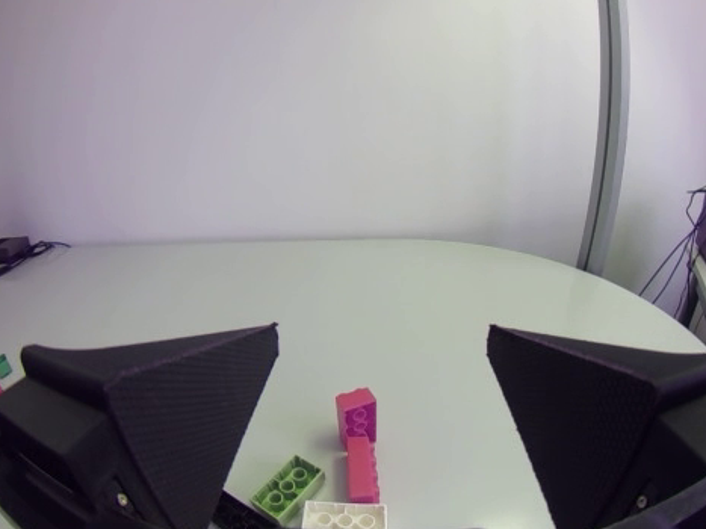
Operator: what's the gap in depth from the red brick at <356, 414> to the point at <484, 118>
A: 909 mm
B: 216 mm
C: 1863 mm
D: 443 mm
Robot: D
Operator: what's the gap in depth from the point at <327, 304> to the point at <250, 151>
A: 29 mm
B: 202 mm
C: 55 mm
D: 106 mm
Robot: B
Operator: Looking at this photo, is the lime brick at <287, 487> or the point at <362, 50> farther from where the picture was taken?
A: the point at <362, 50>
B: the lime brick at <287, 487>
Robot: A
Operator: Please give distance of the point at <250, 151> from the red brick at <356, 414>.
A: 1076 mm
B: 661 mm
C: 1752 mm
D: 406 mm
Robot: B
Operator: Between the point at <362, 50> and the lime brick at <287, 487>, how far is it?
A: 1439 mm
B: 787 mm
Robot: B
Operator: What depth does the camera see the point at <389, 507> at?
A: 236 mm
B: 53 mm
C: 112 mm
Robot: A
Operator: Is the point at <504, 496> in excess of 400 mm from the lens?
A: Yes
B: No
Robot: B
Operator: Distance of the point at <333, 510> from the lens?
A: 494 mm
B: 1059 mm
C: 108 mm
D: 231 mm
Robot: D
